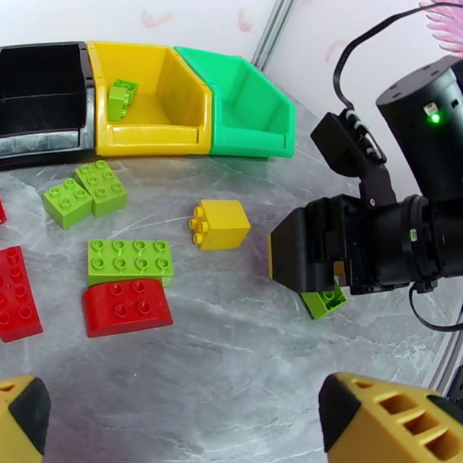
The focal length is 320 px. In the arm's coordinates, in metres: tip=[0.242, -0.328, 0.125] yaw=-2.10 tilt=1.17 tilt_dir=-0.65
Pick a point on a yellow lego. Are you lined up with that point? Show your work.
Yellow lego: at (218, 224)
Spot straight below the gripper: (138, 424)
Offset right in the image: about 0.052 m
Offset up in the image: about 0.155 m
Image right, in the arm's axes = (cos(yaw), sin(yaw)) = (cos(-2.10), sin(-2.10)) = (-0.505, -0.863)
Image up, in the arm's axes = (-sin(yaw), cos(yaw)) = (0.863, -0.505)
Move = offset right * image right + offset up * image up = 0.052 * (-0.505, -0.863) + 0.155 * (0.863, -0.505) = (0.108, -0.123) m
Target = tip + move = (0.242, -0.328) + (0.108, -0.123) = (0.350, -0.451) m
Distance to move = sqrt(0.108^2 + (-0.123)^2) = 0.164 m
Lined up (within 0.02 m)? 0.164 >= 0.02, so no
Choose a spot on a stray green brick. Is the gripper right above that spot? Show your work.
Stray green brick: at (66, 201)
Spot straight below the gripper: (138, 424)
Offset right in the image: about -0.075 m
Offset up in the image: about 0.161 m
Image right, in the arm's axes = (cos(yaw), sin(yaw)) = (cos(-2.10), sin(-2.10)) = (-0.505, -0.863)
Image up, in the arm's axes = (-sin(yaw), cos(yaw)) = (0.863, -0.505)
Move = offset right * image right + offset up * image up = -0.075 * (-0.505, -0.863) + 0.161 * (0.863, -0.505) = (0.177, -0.017) m
Target = tip + move = (0.242, -0.328) + (0.177, -0.017) = (0.419, -0.345) m
Distance to move = sqrt(0.177^2 + (-0.017)^2) = 0.178 m
Lined up (within 0.02 m)? 0.178 >= 0.02, so no
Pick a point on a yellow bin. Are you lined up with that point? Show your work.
Yellow bin: at (138, 134)
Spot straight below the gripper: (138, 424)
Offset right in the image: about -0.026 m
Offset up in the image: about 0.244 m
Image right, in the arm's axes = (cos(yaw), sin(yaw)) = (cos(-2.10), sin(-2.10)) = (-0.505, -0.863)
Image up, in the arm's axes = (-sin(yaw), cos(yaw)) = (0.863, -0.505)
Move = offset right * image right + offset up * image up = -0.026 * (-0.505, -0.863) + 0.244 * (0.863, -0.505) = (0.224, -0.101) m
Target = tip + move = (0.242, -0.328) + (0.224, -0.101) = (0.466, -0.429) m
Distance to move = sqrt(0.224^2 + (-0.101)^2) = 0.246 m
Lined up (within 0.02 m)? 0.246 >= 0.02, so no
